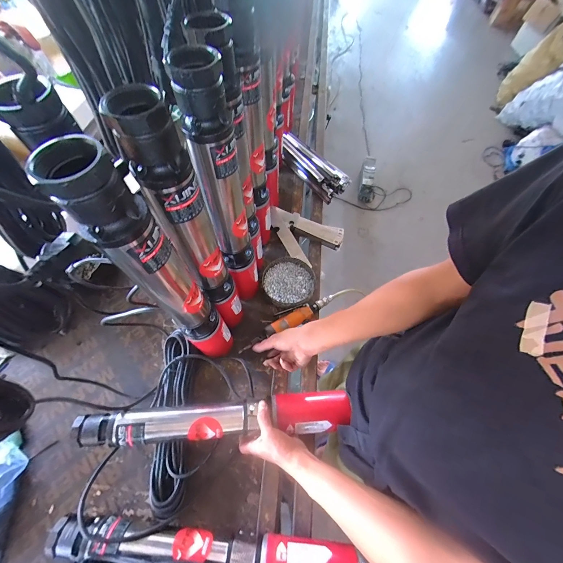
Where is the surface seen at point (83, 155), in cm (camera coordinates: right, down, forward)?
(-15.9, -10.1, 21.7)

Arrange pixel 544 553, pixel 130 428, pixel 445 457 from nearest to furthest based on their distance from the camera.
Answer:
pixel 544 553, pixel 445 457, pixel 130 428

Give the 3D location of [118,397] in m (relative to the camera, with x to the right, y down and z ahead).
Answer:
(-0.365, 0.260, 0.605)

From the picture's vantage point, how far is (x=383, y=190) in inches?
82.42

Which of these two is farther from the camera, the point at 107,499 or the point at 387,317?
the point at 107,499

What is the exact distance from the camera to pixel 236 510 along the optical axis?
526 millimetres

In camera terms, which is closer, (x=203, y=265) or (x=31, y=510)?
(x=203, y=265)

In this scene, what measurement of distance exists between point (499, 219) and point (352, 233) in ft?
5.604

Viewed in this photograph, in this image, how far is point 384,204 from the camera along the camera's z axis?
2.091 metres

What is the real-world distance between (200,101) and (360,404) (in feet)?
1.674

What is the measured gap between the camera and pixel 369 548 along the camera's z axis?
0.342 metres

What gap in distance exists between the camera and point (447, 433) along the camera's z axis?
290 mm

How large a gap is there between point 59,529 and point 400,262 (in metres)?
2.129

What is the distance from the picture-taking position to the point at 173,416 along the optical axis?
0.515 metres

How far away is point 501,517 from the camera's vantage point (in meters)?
0.232

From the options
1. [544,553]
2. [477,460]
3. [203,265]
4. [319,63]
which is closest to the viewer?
[544,553]

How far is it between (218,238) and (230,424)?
1.174 feet

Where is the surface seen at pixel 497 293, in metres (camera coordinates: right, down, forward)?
(0.210, 0.012, 0.262)

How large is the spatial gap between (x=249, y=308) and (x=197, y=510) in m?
0.431

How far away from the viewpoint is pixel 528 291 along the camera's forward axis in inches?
9.14

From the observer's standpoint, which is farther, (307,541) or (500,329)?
(307,541)

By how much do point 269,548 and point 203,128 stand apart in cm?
64.8

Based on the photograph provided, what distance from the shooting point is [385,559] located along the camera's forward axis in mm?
325
